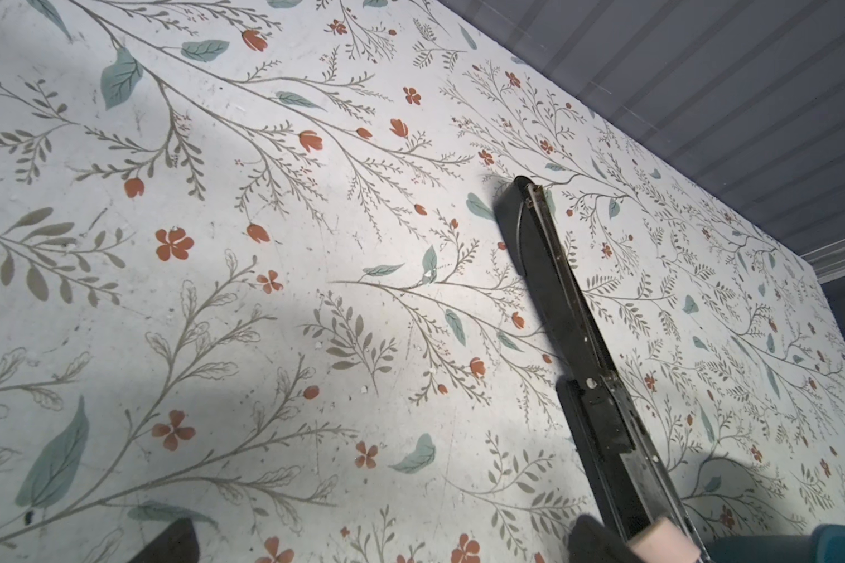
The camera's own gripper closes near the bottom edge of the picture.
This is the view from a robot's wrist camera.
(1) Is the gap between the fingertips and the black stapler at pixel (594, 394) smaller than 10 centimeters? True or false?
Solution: False
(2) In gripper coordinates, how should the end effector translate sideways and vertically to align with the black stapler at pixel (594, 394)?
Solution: 13.6 centimeters to the right and 5.7 centimeters down
